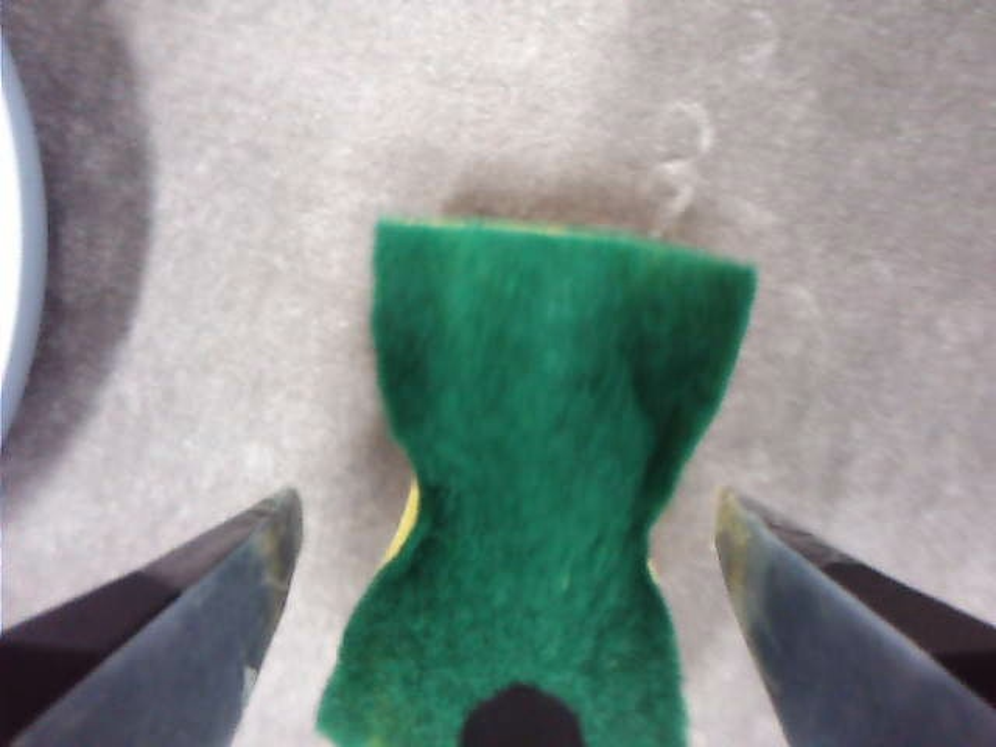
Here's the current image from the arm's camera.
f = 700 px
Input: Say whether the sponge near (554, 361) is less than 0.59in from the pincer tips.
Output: no
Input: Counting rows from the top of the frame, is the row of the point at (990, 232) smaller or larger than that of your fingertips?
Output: smaller
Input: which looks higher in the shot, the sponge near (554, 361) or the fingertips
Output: the sponge near (554, 361)
